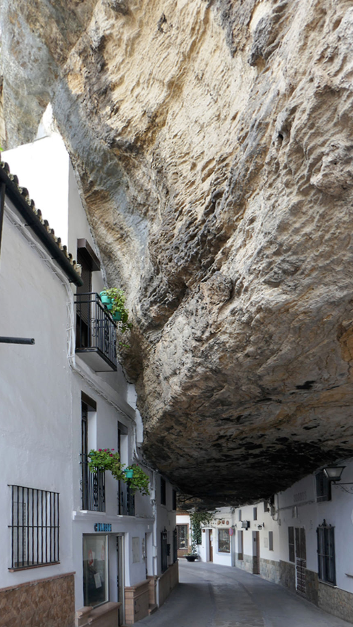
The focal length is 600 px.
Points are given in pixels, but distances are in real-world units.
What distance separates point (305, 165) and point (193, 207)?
2606 millimetres

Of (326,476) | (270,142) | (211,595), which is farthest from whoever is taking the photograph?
(211,595)

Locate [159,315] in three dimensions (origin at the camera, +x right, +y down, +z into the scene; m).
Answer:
(-0.27, 0.04, 9.81)

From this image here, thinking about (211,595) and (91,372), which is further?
(211,595)

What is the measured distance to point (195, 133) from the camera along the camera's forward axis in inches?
303

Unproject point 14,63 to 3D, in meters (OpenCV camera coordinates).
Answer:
(-3.15, -4.86, 11.88)

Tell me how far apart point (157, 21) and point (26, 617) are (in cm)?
765

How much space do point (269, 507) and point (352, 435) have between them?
13.7 metres

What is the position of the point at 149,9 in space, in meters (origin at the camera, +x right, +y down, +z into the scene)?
(-0.37, -4.21, 8.44)

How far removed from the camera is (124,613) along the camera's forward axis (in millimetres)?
11483

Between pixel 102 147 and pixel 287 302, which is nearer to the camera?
pixel 287 302

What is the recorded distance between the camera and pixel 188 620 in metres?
12.8

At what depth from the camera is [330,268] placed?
5.80 meters

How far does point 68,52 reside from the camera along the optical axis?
10.5 meters

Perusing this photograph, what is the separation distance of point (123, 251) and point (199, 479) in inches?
355

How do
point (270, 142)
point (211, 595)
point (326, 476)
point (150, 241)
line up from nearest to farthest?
point (270, 142) < point (150, 241) < point (326, 476) < point (211, 595)

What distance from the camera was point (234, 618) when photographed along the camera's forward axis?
1299cm

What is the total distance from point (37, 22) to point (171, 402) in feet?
22.5

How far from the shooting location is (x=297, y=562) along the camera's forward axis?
17603 millimetres

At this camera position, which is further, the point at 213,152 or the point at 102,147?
the point at 102,147

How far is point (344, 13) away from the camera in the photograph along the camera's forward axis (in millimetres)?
4435

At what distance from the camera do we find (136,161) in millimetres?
9518

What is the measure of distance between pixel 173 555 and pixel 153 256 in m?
15.0
